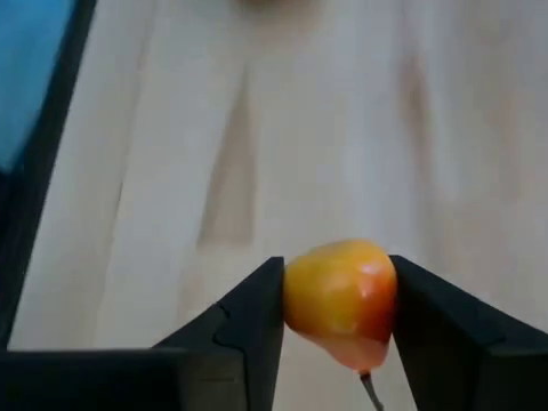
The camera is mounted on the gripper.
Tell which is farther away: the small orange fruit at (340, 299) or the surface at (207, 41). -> The surface at (207, 41)
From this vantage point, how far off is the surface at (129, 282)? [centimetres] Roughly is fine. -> Approx. 20cm
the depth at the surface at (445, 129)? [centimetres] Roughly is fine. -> Approx. 18cm
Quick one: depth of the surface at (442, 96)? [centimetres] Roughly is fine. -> Approx. 19cm
